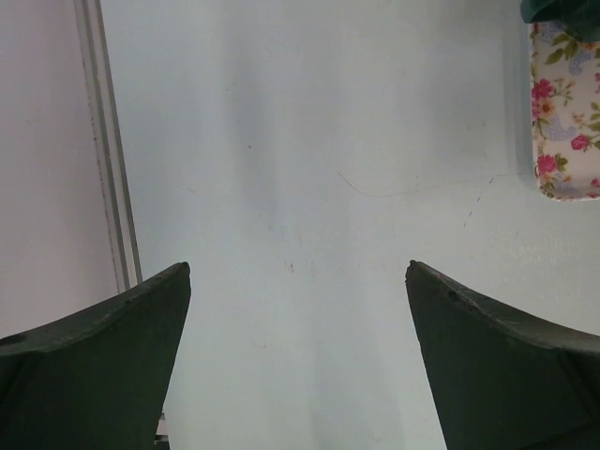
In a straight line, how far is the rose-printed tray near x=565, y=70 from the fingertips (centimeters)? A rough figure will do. About 31 centimeters.
